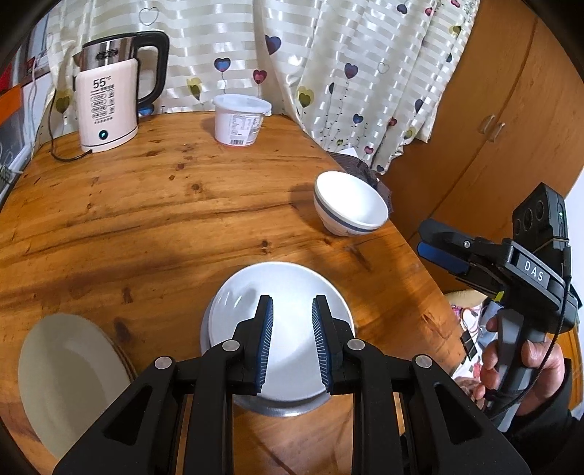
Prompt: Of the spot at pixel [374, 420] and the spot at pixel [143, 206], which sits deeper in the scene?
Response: the spot at pixel [143, 206]

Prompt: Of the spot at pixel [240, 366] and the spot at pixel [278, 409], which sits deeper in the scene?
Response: the spot at pixel [278, 409]

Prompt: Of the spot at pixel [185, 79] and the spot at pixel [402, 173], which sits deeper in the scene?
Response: the spot at pixel [402, 173]

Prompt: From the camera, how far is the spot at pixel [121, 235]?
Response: 219 mm

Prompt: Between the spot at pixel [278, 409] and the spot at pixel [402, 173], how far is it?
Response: 1085 mm

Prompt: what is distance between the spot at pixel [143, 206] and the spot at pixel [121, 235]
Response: 56 mm

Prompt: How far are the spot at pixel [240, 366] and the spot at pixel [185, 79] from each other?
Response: 650 mm

